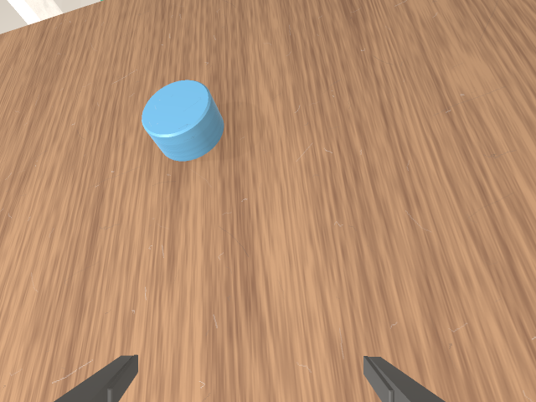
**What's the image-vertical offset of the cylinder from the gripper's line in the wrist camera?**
Up 0.105 meters.

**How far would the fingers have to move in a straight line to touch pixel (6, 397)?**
0.171 meters.

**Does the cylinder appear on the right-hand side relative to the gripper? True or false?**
False.

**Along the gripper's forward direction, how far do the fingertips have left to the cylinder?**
0.116 meters.

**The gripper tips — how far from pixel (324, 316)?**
0.073 meters.

